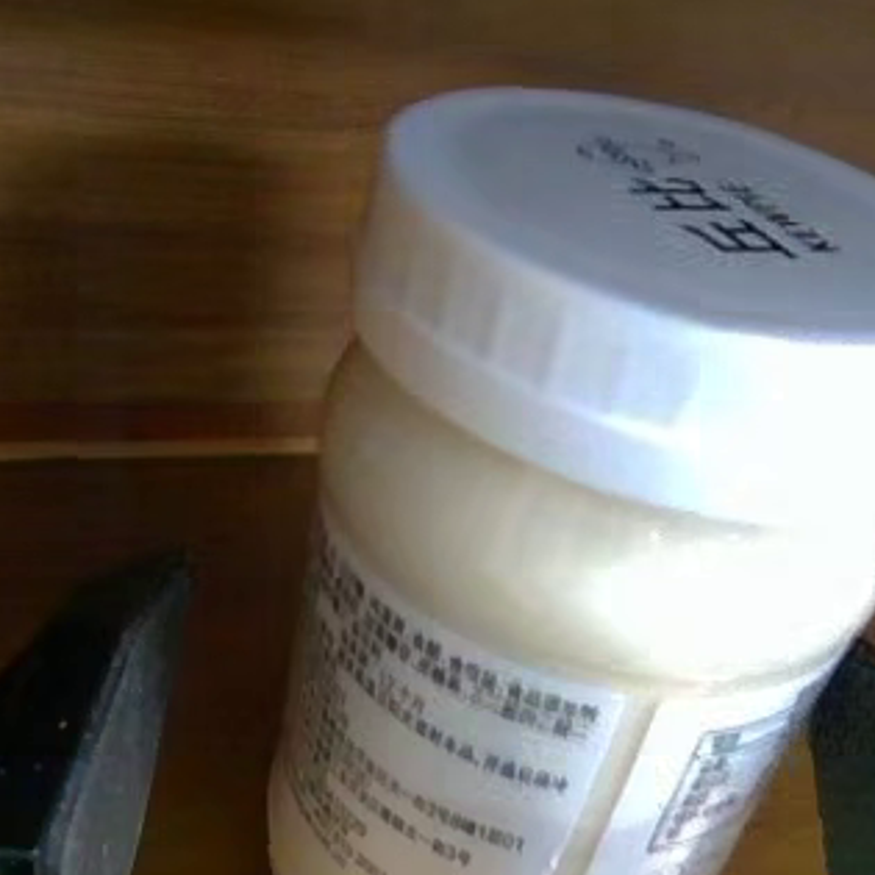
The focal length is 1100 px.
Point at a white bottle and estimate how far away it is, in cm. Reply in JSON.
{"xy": [651, 387], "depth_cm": 7.2}
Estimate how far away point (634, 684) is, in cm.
8.5
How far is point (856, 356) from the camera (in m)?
0.072
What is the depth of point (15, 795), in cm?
7.2
